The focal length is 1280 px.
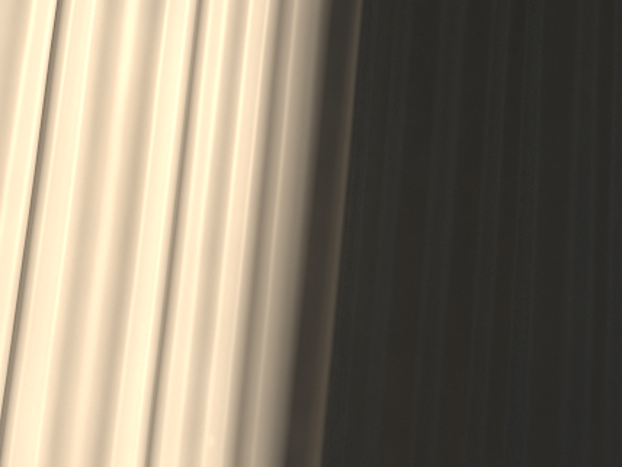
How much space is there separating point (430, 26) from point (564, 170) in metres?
0.89

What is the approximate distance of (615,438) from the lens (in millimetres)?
5402

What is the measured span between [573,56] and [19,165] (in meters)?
2.53

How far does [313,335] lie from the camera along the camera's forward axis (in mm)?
5576

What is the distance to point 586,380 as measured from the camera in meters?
5.46

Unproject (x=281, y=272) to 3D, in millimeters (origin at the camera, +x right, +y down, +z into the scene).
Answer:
(-133, 174, 5617)

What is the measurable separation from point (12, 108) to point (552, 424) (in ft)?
9.17

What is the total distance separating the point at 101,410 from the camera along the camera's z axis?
5.50 meters

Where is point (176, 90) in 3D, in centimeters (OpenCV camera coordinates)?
(-62, -66, 593)

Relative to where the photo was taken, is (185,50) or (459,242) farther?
(185,50)

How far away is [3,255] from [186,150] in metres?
0.96

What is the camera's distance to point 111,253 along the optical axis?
5706mm

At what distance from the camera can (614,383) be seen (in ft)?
17.9

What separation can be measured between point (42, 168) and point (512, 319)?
2.18m

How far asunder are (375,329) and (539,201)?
907 millimetres

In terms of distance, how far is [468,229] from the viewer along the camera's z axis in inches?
221

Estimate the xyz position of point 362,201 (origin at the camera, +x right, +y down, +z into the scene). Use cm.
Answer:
(22, -14, 572)

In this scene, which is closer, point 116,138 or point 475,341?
point 475,341

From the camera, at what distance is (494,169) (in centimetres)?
570

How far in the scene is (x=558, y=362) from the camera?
5.46 m
